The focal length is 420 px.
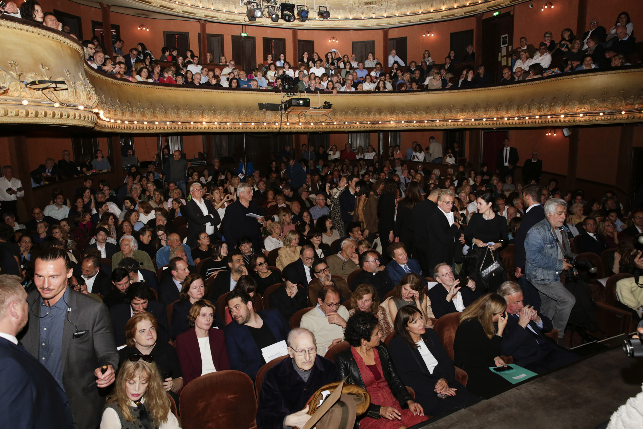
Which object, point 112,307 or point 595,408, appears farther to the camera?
point 112,307

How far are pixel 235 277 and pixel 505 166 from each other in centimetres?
1000

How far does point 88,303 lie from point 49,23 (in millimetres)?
5023

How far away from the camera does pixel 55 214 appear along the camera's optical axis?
784cm

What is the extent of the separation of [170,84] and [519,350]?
946 cm

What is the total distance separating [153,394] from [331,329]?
5.45ft

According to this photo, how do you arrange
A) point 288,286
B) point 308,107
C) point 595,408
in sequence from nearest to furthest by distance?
point 595,408 < point 288,286 < point 308,107

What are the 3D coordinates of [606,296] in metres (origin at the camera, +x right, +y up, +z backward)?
(3.16, -0.91, -4.66)

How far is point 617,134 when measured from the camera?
416 inches

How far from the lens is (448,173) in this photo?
11820mm

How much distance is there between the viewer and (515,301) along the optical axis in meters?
3.71

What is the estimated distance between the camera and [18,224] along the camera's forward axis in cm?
719

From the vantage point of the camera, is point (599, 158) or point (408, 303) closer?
point (408, 303)

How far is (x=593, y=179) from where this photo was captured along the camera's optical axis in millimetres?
11406

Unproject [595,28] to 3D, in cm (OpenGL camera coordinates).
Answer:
(641, 434, -984)

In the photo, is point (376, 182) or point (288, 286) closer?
point (288, 286)

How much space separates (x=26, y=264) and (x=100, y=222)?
1.22 meters

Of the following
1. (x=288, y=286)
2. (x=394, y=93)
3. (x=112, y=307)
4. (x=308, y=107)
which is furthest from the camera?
(x=394, y=93)

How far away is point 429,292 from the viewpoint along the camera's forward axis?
433 cm

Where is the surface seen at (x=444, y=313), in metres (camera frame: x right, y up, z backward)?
(1.23, -0.98, -4.17)

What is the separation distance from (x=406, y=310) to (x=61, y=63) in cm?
534

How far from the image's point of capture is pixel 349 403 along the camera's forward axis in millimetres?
2168

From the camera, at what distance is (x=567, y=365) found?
281 cm
